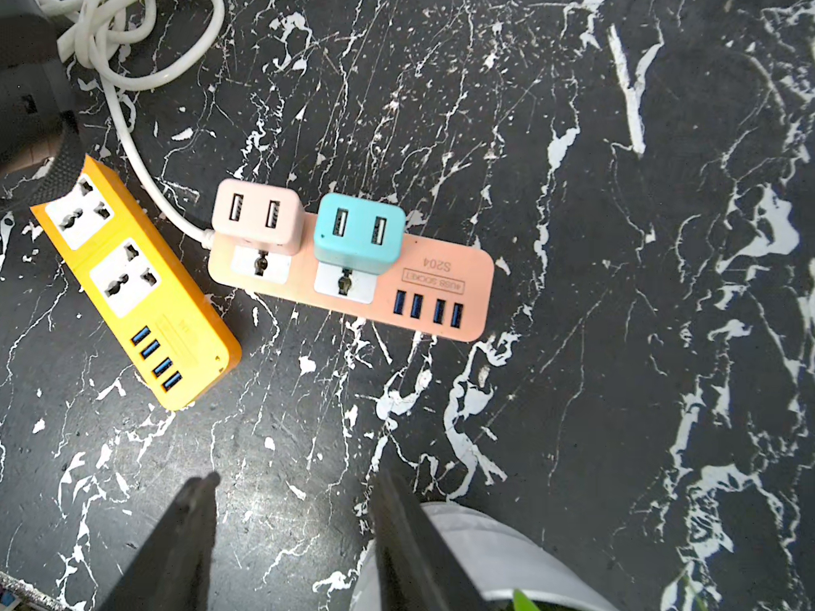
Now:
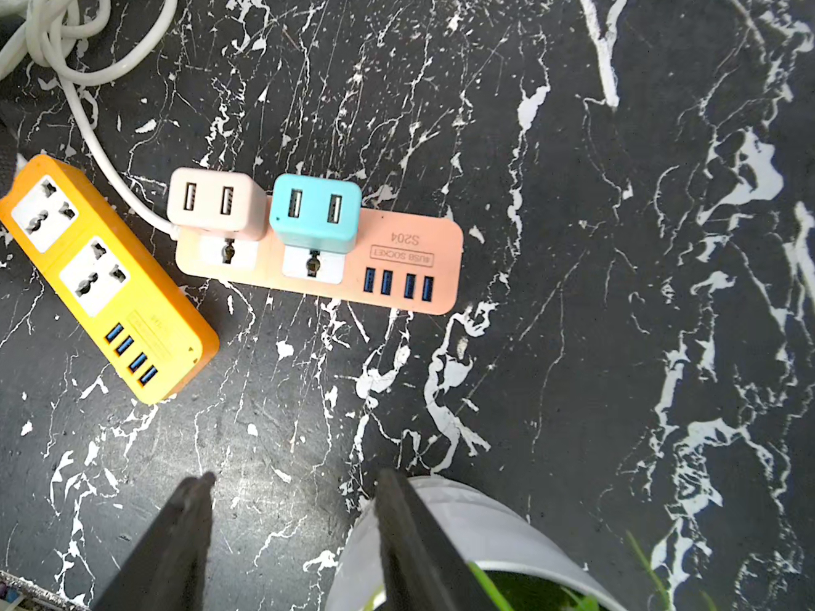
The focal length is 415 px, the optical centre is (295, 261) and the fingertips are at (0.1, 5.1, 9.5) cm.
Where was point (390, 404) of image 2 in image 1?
[409, 428]
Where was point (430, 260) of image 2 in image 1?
[461, 288]
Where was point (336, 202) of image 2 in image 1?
[380, 224]
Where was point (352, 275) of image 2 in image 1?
[382, 296]
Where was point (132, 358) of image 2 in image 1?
[157, 362]
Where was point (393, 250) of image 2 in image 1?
[425, 275]
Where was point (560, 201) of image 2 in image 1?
[585, 239]
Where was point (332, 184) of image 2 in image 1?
[377, 207]
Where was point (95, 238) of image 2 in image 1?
[129, 239]
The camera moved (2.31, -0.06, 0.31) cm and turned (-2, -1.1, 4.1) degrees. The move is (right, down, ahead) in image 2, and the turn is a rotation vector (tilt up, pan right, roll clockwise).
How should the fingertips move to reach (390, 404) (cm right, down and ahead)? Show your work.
Match in image 1: (409, 428)
Lens distortion: small
Without the rotation = (409, 428) rotated by (2, 1.1, -4.1) degrees = (427, 404)
Parallax in x = 427 - 390 = 37 px
Pixels from centre = 427 - 295 = 132 px
Depth = (focal length × move right - pixels from centre × move ahead) / parallax = (415 × 2.31 - 132 × 0.31) / 37 = (958.65 - 40.92) / 37 = 917.73 / 37 = 24.8 cm
Right of the camera ≈ 5.7 cm
Down from the camera ≈ 8.0 cm
Offset = (right, down, depth) - fingertips = (5.7, 8.0, 24.8) - (0.1, 5.1, 9.5) = (5.6, 2.9, 15.3) cm
Between the fingers? no
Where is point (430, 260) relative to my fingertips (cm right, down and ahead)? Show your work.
Match in image 1: (461, 288)
Lens distortion: small
Without the rotation = (461, 288) rotated by (2, 1.1, -4.1) degrees = (471, 261)
Parallax in x = 471 - 430 = 41 px
Pixels from centre = 471 - 295 = 176 px
Depth = (focal length × move right - pixels from centre × move ahead) / parallax = (415 × 2.31 - 176 × 0.31) / 41 = (958.65 - 54.56) / 41 = 904.09 / 41 = 22.1 cm
Right of the camera = (x - centre x) × depth / focal length = (430 - 295) × 22.1 / 415 = 7.2 cm
Down from the camera = (y - centre y) × depth / focal length = (260 - 261) × 22.1 / 415 = -0.1 cm
Offset = (right, down, depth) - fingertips = (7.2, -0.1, 22.1) - (0.1, 5.1, 9.5) = (7.1, -5.2, 12.6) cm
Between the fingers? no
